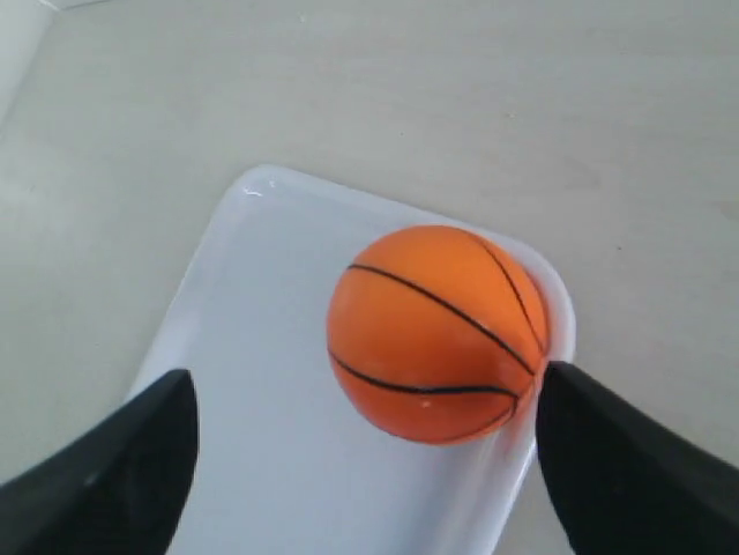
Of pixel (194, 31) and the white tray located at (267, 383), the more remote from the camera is pixel (194, 31).
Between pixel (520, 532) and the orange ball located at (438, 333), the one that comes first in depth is the orange ball located at (438, 333).
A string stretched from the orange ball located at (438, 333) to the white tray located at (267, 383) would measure 126mm.
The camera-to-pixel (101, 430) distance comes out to 88mm.
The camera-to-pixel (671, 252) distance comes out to 162mm.
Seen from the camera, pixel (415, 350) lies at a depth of 132mm.
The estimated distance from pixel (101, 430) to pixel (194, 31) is 402mm.
